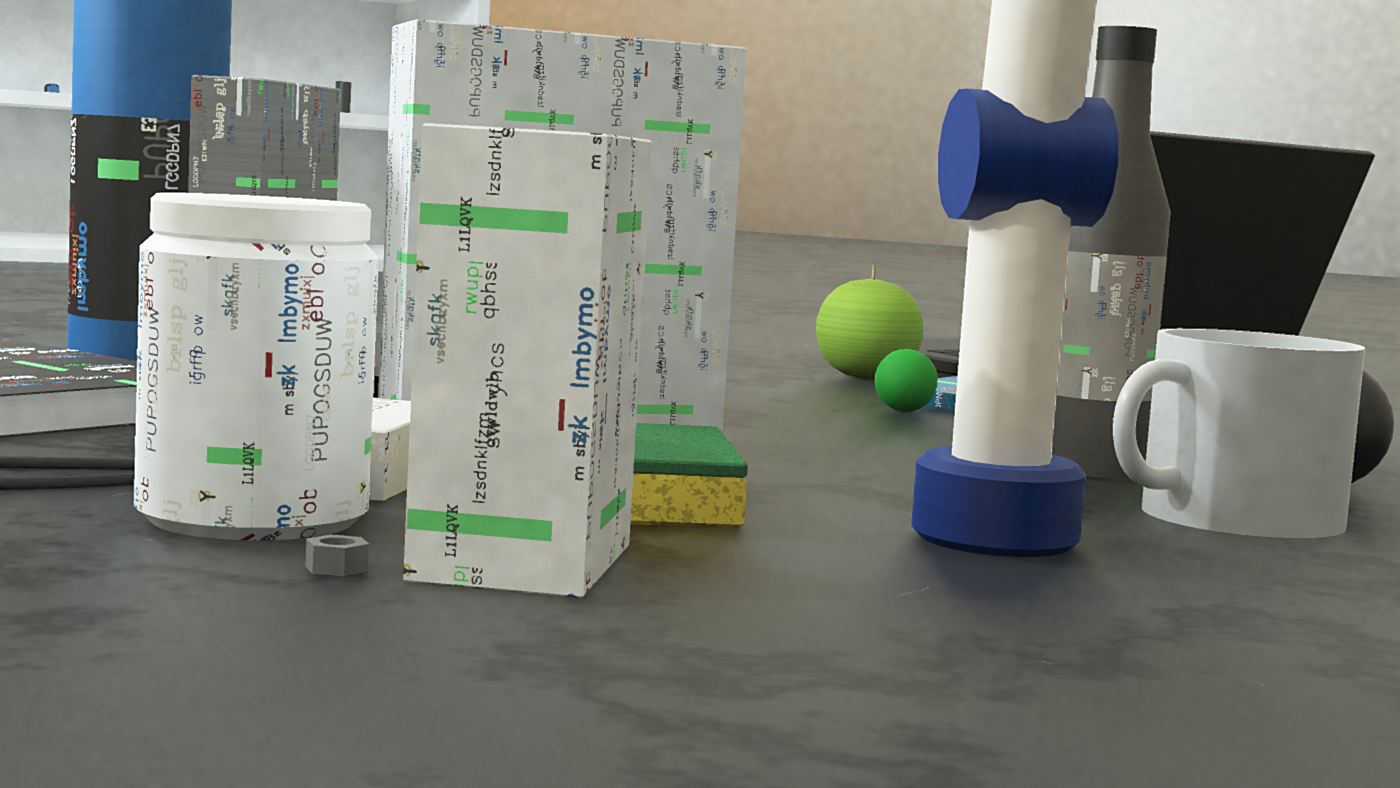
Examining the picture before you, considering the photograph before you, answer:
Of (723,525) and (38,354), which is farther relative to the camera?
(38,354)

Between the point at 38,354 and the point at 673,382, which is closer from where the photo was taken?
the point at 673,382

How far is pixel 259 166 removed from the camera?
0.89 metres

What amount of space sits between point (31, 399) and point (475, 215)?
1.214ft

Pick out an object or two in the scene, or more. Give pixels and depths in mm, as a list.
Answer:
- box (525, 357): 612 mm
- mug (1245, 431): 806 mm

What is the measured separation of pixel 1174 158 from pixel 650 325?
0.56 metres

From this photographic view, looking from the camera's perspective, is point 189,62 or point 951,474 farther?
point 189,62

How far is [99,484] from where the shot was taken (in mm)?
759

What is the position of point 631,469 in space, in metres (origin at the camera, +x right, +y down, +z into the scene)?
(-0.026, 0.029, 0.698)

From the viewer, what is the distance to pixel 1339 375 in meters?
0.81

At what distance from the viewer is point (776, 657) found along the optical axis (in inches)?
21.99

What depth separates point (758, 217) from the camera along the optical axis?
173.97 inches

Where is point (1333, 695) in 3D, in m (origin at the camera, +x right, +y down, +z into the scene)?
(0.191, 0.091, 0.554)

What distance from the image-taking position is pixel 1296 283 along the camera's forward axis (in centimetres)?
148.4

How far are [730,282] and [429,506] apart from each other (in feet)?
1.12

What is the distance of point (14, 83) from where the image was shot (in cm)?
226.6

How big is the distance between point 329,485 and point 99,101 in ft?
1.47

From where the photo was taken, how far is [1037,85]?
28.23 inches
